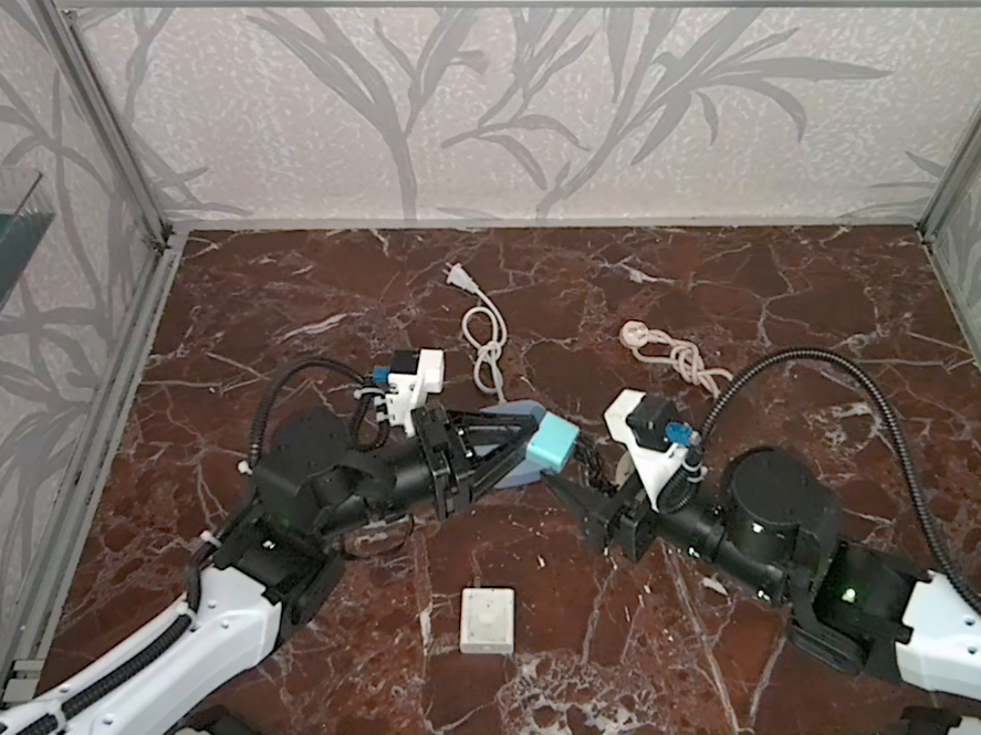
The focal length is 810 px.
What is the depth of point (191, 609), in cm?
53.5
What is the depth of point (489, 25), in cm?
103.3
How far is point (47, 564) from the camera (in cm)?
95.2
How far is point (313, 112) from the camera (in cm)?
112.3
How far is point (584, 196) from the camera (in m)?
1.247
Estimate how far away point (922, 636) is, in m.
0.527
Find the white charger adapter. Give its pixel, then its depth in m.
(488, 627), 0.835 m
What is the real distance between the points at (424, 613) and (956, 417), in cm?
70.3
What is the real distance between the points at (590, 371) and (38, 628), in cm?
69.7
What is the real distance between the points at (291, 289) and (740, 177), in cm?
68.6
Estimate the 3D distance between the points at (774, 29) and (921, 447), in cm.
55.5
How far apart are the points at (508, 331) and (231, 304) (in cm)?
39.2
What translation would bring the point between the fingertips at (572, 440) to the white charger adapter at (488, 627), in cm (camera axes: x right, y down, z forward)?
-7.7, 21.3, 12.1
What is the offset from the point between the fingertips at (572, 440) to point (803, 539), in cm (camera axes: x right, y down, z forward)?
14.3, 3.8, -16.7
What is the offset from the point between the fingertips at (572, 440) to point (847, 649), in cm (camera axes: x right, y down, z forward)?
17.4, 11.3, -16.2
